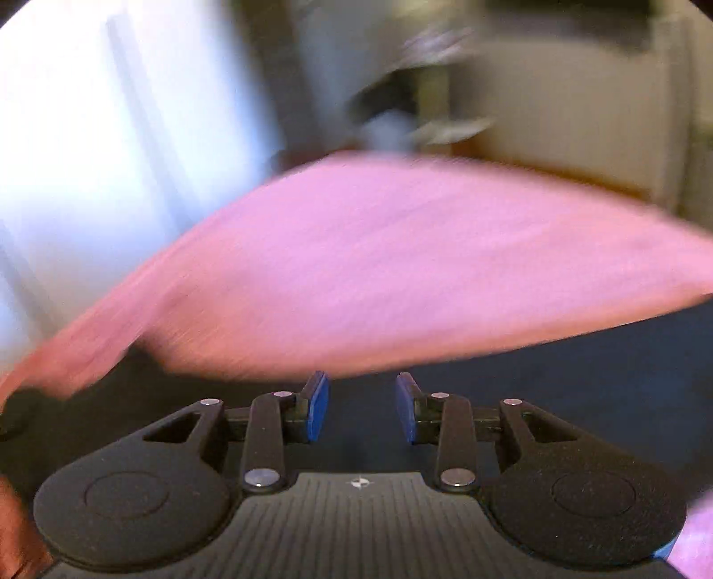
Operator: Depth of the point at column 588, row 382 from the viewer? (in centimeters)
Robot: 21.6 cm
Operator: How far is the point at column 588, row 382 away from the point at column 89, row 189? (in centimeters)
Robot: 160.9 cm
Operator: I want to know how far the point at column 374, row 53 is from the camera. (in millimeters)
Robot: 1796 mm
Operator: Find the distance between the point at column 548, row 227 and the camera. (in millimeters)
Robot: 390 mm
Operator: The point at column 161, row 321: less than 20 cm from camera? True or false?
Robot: false
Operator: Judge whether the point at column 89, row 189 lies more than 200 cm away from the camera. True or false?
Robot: false
